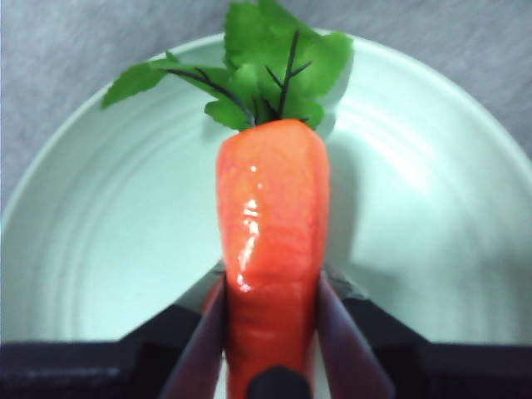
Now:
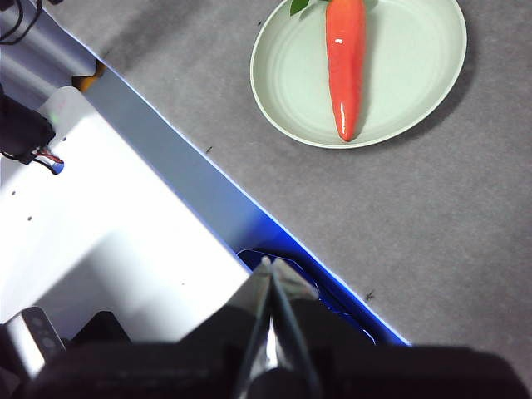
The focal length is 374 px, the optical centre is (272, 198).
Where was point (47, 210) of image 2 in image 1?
out of view
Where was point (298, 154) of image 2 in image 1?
out of view
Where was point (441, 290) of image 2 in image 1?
out of view
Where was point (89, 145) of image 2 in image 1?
out of view
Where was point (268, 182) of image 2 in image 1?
out of view
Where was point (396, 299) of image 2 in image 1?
out of view
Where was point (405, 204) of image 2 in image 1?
out of view
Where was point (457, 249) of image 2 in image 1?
out of view
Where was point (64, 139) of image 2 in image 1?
out of view
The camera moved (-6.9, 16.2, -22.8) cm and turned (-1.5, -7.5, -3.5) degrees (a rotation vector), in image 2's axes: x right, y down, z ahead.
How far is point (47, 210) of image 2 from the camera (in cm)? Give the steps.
In image 1: out of view, so can't triangulate
Estimated depth: about 44.4 cm
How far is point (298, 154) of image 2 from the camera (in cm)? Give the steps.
In image 1: out of view, so can't triangulate
Estimated depth: about 36.5 cm
